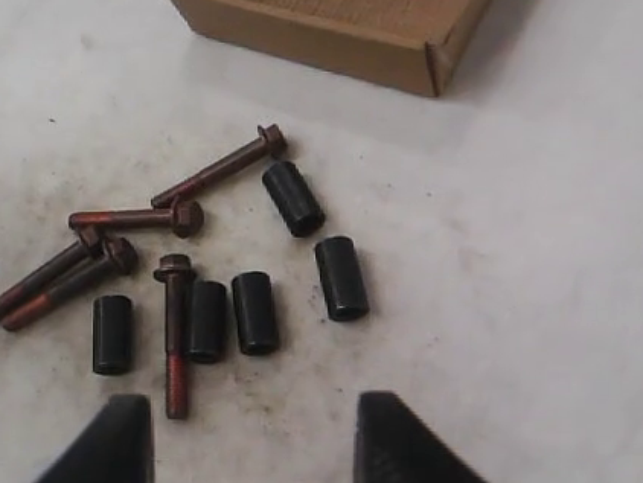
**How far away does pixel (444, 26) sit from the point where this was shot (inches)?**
14.8 in

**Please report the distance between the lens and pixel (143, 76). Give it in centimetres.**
41.3 cm

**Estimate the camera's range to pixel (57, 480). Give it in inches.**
3.4 in

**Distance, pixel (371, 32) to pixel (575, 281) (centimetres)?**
13.8 cm

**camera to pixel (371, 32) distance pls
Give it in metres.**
0.338 m

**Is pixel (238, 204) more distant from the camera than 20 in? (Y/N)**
N

